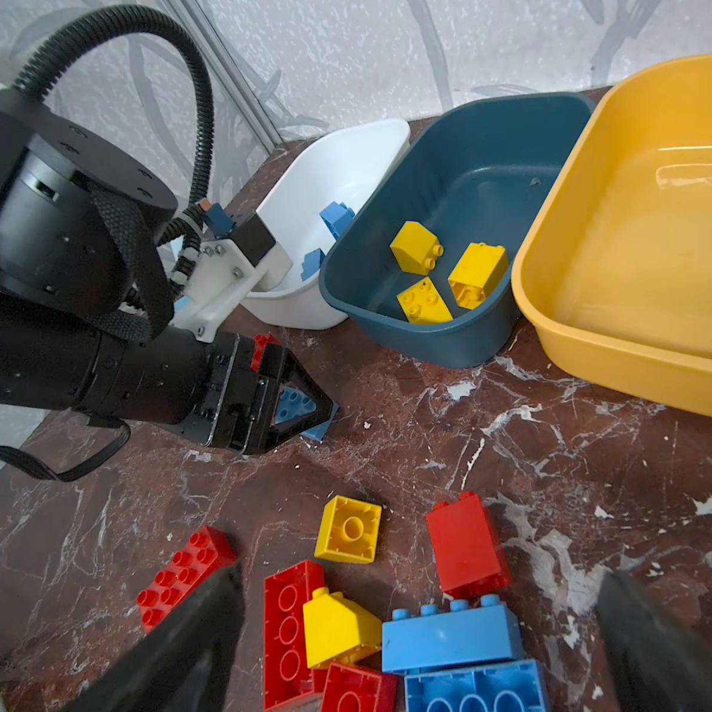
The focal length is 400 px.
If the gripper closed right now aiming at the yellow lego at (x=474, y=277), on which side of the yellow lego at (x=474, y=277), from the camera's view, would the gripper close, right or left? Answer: left
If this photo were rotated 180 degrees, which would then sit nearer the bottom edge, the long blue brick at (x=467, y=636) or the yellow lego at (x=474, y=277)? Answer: the yellow lego
